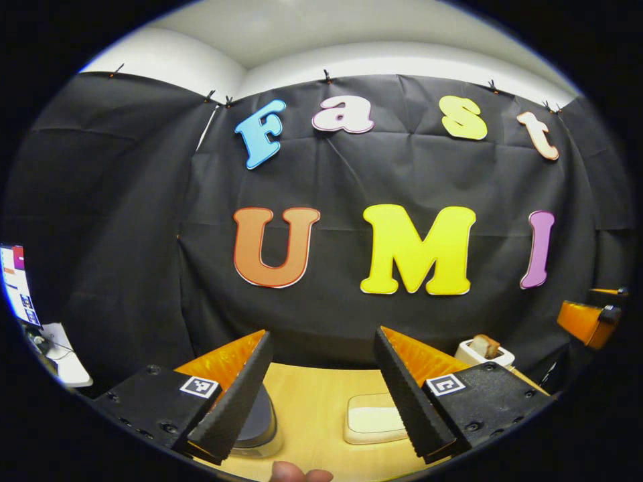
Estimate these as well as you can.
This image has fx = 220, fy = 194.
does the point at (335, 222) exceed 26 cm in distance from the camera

Yes.

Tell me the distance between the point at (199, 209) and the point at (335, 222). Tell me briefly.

Close to 54.5 cm.

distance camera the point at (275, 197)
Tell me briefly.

Maybe 70.3 cm.

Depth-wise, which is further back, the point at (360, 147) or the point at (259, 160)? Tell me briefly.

That would be the point at (259, 160).

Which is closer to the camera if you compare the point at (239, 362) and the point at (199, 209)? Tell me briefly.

I'd say the point at (239, 362).

